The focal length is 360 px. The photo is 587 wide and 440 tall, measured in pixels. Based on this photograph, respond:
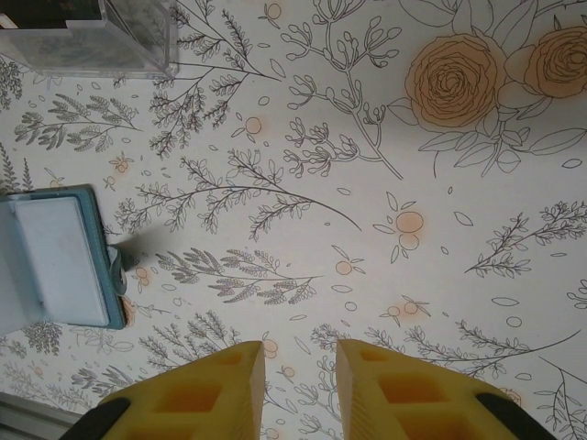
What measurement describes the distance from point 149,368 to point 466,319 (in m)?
0.223

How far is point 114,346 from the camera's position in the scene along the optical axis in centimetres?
27.2

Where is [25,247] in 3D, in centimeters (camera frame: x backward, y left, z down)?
(-26.5, 20.3, 2.0)

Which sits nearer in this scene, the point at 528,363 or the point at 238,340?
the point at 528,363

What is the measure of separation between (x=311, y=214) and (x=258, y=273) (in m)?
0.050

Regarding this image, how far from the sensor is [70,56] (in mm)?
192

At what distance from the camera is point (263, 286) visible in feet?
0.700

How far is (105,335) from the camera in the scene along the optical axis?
0.893 feet

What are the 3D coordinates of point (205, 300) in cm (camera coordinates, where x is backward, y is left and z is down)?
(-23.0, 5.8, 5.2)

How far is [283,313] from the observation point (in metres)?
0.214

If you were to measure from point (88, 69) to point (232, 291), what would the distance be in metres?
0.157

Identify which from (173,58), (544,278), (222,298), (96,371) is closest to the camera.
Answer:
(544,278)

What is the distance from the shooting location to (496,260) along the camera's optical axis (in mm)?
167

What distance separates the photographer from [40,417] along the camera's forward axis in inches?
13.14

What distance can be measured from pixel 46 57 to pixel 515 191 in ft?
0.836

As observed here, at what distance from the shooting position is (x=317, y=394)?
221 mm

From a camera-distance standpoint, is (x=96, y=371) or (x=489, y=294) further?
(x=96, y=371)
